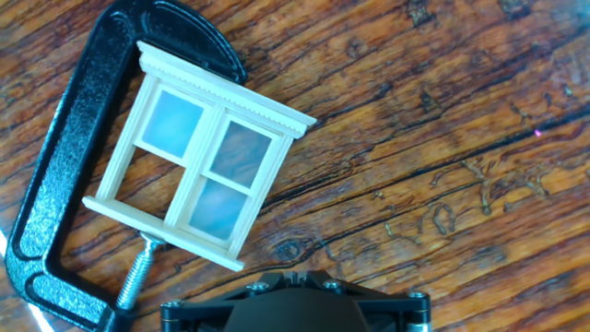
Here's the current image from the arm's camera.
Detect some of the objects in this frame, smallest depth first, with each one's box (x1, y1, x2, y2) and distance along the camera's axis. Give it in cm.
- white miniature window frame: [83, 42, 315, 271], 36.6 cm
- black metal C-clamp: [5, 0, 247, 332], 36.7 cm

